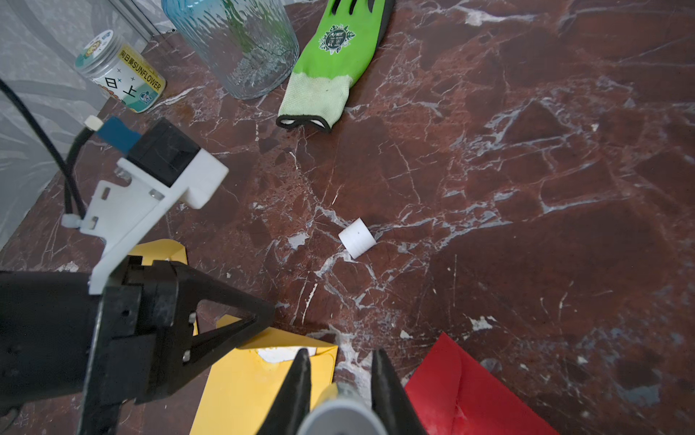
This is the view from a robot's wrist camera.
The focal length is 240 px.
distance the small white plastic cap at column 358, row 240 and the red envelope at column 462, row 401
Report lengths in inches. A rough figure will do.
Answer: 4 in.
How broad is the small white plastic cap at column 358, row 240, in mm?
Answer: 22 mm.
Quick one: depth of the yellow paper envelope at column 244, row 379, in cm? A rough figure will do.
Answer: 20 cm.
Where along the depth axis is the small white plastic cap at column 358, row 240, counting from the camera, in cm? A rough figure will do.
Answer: 19 cm.
